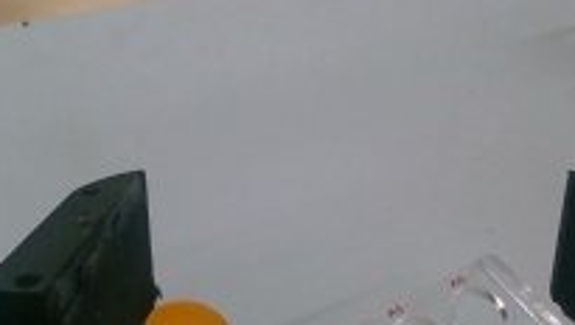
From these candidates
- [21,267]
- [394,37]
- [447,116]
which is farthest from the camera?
[394,37]

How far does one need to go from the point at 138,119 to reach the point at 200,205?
0.254 feet

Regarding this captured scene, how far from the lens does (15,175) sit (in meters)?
0.31

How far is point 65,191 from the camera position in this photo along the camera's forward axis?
30.7cm

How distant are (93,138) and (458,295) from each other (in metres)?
0.23

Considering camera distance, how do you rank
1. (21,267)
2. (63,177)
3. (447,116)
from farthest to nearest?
(447,116)
(63,177)
(21,267)

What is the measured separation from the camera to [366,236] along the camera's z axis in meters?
0.30

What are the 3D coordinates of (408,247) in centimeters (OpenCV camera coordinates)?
(5.9, 4.2, 29.6)

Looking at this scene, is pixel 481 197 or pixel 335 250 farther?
pixel 481 197

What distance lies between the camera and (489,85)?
15.87 inches

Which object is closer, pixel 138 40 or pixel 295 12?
pixel 138 40

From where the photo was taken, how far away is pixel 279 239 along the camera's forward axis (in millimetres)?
294

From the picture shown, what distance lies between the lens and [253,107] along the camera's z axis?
14.53 inches

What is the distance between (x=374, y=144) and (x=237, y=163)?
8.1 cm

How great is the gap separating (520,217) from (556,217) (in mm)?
20

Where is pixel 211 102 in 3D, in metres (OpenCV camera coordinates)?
(-0.045, -0.036, 0.369)

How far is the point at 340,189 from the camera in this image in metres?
0.32

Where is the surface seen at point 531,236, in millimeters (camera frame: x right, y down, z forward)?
(124, 38, 306)

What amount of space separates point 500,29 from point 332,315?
292 mm

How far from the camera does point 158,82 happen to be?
0.38 metres

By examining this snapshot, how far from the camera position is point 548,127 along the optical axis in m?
0.38

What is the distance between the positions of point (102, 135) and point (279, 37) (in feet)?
0.49

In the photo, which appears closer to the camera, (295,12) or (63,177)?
(63,177)
